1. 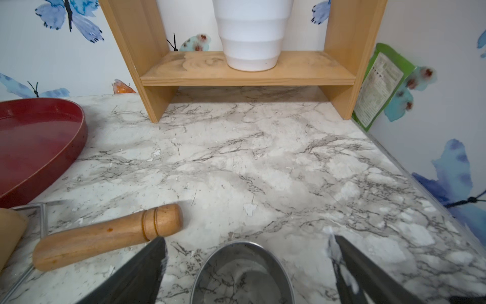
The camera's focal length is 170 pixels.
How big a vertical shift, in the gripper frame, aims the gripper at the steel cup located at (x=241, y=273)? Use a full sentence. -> Seen from the wrist camera, the steel cup located at (x=241, y=273) sits off the gripper axis vertically, at 7.0 cm down.
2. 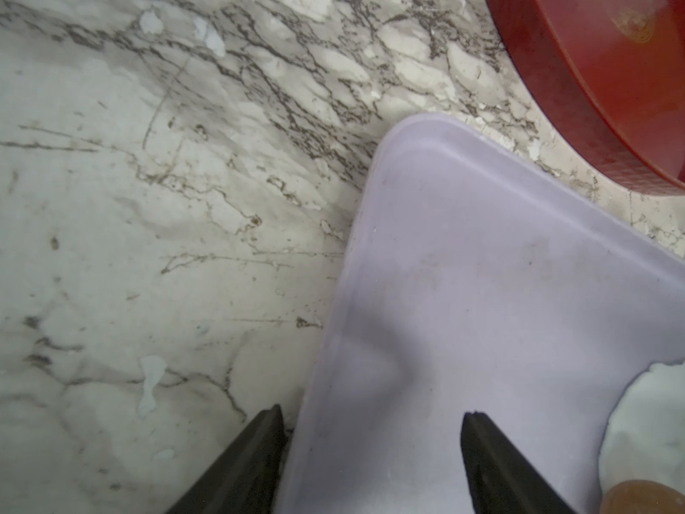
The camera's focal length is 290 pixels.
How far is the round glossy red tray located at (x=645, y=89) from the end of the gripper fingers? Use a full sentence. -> Measured from the fingertips, the round glossy red tray located at (x=645, y=89) is 28.3 cm away.
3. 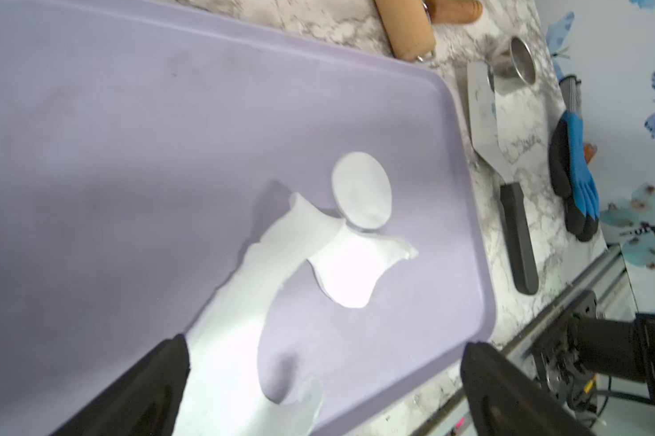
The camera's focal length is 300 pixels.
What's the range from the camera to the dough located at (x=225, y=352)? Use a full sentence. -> From where the picture was taken, the dough located at (x=225, y=352) is about 17.6 cm away.
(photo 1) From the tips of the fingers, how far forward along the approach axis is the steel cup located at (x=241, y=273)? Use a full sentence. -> For the fingertips to be even with the steel cup located at (x=241, y=273), the arm must advance 2.7 cm.
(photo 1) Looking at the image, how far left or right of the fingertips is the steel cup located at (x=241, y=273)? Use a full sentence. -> Relative to the jaws, the side-to-side position of the steel cup located at (x=241, y=273) is 0.3 cm left.
